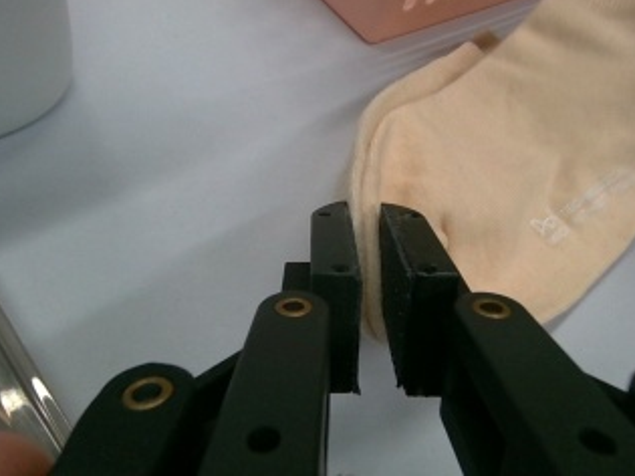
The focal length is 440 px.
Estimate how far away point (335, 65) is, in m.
0.182
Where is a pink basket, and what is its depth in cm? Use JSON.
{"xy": [384, 15], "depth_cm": 18.0}
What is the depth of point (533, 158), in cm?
17.3
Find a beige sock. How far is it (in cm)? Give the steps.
Position in the image: (533, 156)
Edge pixels: (490, 57), (628, 241)
Span in the image = √((628 - 490)² + (241 - 57)²) = 230 px
Physical span ≈ 9.4 cm
Depth = focal length × physical span / span in the image = 440 × 9.4 / 230 = 18.0 cm
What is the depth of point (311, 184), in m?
0.148
